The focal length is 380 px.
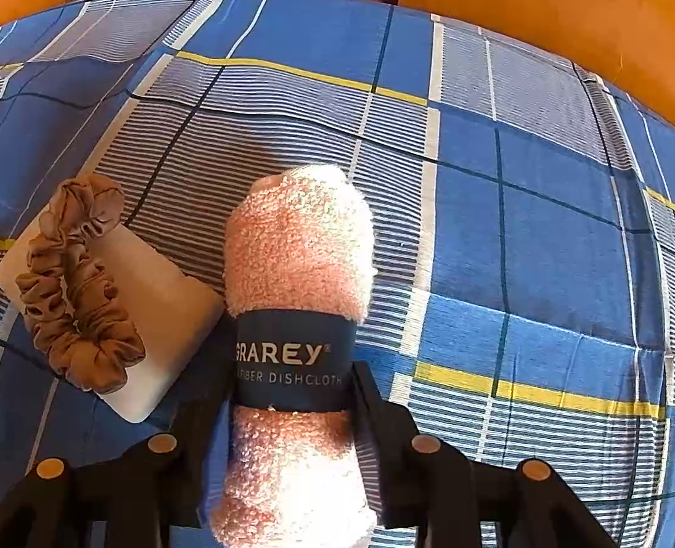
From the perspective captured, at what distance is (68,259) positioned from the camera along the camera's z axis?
10.2cm

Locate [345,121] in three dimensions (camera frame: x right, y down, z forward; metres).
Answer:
(0.006, -0.081, 0.192)

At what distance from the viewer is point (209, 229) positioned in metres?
0.157

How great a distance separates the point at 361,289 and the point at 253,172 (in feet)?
0.308

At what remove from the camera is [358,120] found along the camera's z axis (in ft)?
0.637

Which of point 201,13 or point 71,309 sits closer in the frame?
point 71,309

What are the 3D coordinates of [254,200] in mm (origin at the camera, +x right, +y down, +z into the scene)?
(-25, -22, 111)

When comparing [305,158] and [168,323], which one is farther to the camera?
[305,158]

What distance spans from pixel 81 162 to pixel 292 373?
168 millimetres

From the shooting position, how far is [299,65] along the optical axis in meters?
0.209

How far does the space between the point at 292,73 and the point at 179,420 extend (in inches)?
7.94

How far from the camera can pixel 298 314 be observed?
0.099 m

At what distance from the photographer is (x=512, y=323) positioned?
154 mm

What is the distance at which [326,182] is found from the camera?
116mm

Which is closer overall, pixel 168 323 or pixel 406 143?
pixel 168 323

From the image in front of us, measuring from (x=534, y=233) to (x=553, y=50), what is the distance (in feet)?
0.807

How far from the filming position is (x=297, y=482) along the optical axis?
0.287ft
